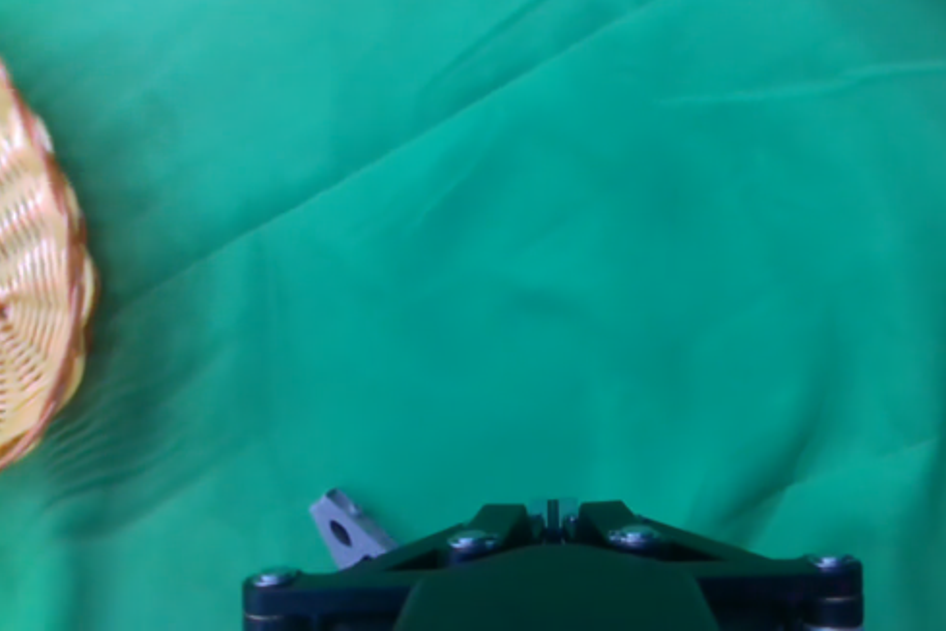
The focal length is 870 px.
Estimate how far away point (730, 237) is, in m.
0.32
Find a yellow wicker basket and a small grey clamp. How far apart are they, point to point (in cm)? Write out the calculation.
Yellow wicker basket: pixel (18, 281), depth ≈ 34.1 cm
Small grey clamp: pixel (354, 537), depth ≈ 32.7 cm
Gap across the image ≈ 16.4 cm
Depth gap = 34.1 - 32.7 = 1.4 cm
Total distance = √(gap across the image² + depth gap²) = √(16.4² + 1.4²) = 16.5 cm
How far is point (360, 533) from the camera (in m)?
0.33
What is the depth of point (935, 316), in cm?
30.7
